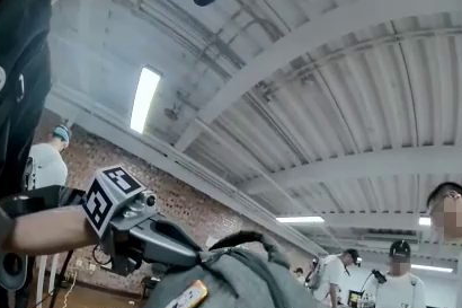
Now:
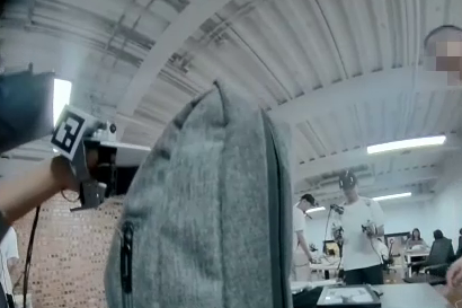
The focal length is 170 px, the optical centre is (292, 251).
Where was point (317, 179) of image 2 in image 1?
[362, 231]
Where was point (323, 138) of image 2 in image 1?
[380, 195]
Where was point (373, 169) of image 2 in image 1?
[420, 237]
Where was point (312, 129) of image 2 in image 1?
[371, 185]
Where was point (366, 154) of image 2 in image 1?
[418, 221]
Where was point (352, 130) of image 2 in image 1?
[409, 195]
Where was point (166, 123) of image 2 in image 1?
[238, 141]
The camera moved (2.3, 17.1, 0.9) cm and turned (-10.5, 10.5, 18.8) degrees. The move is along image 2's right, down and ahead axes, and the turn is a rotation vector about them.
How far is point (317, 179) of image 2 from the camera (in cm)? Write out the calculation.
In image 1: (362, 231)
Lens distortion: small
Without the rotation = (362, 231) rotated by (10.5, -10.5, -18.8) degrees = (316, 184)
Parallax in y = 184 − 179 = 5 px, too small to triangulate
Depth ≈ 432.5 cm
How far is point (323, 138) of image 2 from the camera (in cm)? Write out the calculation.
In image 1: (380, 195)
Lens distortion: too large to triangulate
Depth ≈ 273.6 cm
